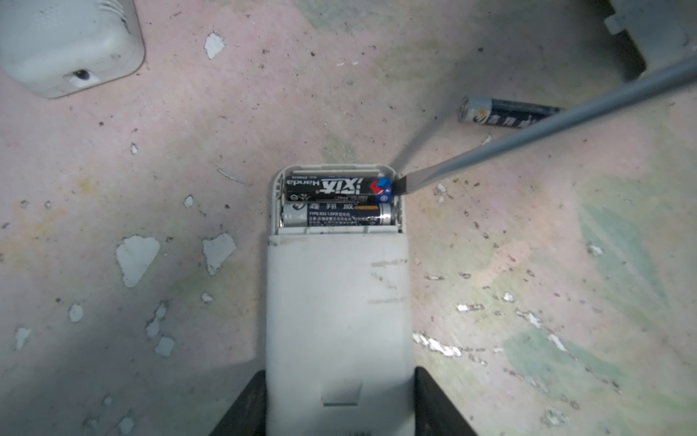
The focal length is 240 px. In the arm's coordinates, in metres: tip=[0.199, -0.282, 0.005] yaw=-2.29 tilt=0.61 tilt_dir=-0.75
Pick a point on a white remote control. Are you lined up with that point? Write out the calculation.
White remote control: pixel (335, 302)
Spot straight below the gripper: (336, 380)
Gap right in the image ≈ 0.000 m
Gap up in the image ≈ 0.028 m
Image right, in the arm's axes = (cos(yaw), sin(yaw)) = (cos(-2.29), sin(-2.29)) = (-0.659, -0.752)
Image up, in the arm's axes = (-sin(yaw), cos(yaw)) = (0.752, -0.659)
Move = gap right × image right + gap up × image up = 0.000 × (-0.659, -0.752) + 0.028 × (0.752, -0.659) = (0.021, -0.018) m
Target = tip + move = (0.199, -0.282) + (0.021, -0.018) = (0.220, -0.300) m
Length of the move = √(0.021² + (-0.018)²) = 0.028 m
Lined up (within 0.02 m)? 0.028 ≥ 0.02, so no
